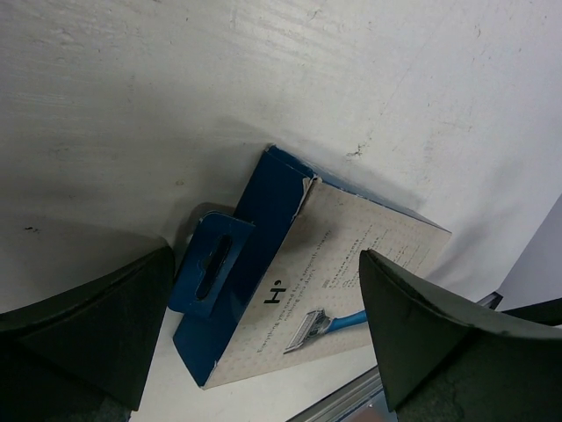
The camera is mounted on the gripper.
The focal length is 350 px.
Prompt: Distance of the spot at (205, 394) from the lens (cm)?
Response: 23 centimeters

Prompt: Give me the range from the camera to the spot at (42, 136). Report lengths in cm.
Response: 10 centimeters

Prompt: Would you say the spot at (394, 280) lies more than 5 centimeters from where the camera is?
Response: yep

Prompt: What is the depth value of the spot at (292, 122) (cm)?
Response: 16 centimeters

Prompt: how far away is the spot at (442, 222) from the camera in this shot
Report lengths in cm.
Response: 35 centimeters

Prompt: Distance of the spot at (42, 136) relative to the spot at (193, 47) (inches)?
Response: 2 inches

